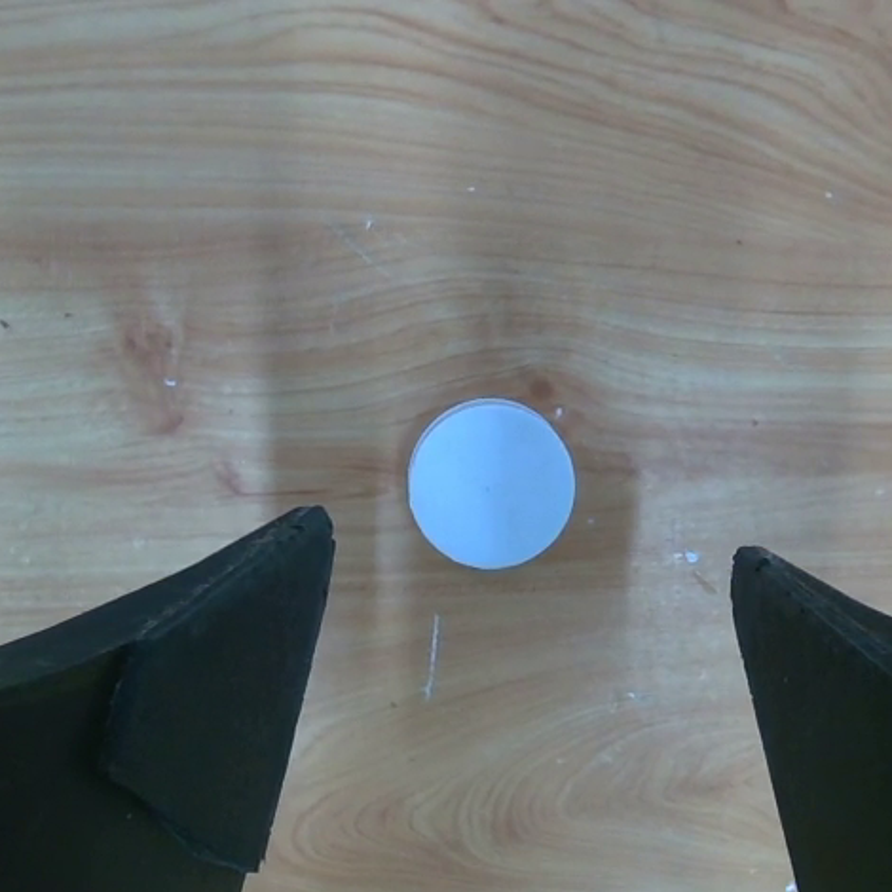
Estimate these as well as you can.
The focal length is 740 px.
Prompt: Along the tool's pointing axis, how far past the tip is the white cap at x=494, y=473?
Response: approx. 0.027 metres

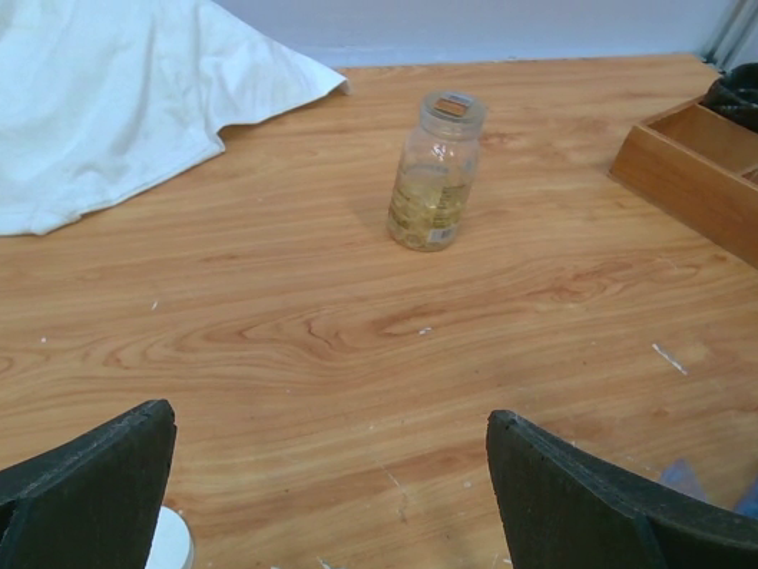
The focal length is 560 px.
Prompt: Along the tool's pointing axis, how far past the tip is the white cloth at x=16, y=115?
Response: approx. 0.293 metres

